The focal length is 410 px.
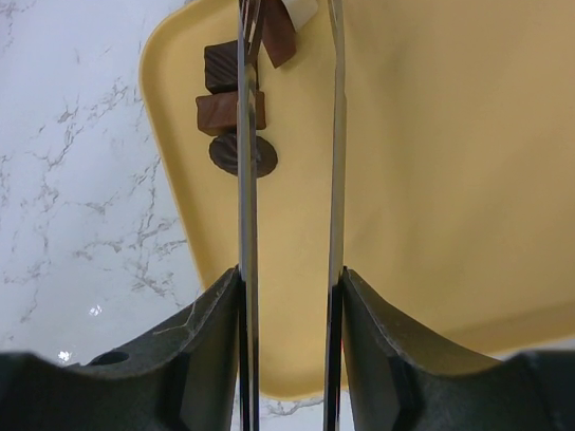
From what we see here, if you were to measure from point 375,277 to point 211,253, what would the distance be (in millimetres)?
93

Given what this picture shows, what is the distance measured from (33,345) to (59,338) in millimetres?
26

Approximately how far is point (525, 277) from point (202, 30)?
0.702 ft

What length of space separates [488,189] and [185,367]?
0.548 ft

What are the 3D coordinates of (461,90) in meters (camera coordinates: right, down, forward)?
(0.082, -0.059, 0.192)

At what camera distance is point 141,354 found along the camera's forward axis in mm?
76

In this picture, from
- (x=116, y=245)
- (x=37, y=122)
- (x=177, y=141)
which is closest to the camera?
(x=177, y=141)

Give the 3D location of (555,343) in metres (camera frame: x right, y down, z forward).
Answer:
(0.121, 0.058, 0.182)

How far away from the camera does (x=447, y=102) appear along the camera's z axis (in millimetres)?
195

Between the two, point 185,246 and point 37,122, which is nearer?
point 185,246

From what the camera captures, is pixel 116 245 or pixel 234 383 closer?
pixel 234 383

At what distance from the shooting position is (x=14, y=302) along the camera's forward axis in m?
0.299

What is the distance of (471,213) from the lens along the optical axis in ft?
0.628

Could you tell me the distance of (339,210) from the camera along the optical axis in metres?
0.212

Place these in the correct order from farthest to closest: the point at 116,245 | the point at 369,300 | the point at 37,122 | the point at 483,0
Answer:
the point at 37,122 > the point at 116,245 > the point at 483,0 > the point at 369,300

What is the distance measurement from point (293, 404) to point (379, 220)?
112mm

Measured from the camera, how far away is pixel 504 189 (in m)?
0.186

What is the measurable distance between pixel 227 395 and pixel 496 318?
0.449ft

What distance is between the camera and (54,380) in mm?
38

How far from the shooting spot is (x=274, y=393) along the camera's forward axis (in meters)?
0.218

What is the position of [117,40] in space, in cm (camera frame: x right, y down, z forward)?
(-10.7, -11.1, 26.4)

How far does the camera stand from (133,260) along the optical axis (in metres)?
0.261

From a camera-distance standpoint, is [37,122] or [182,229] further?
[37,122]
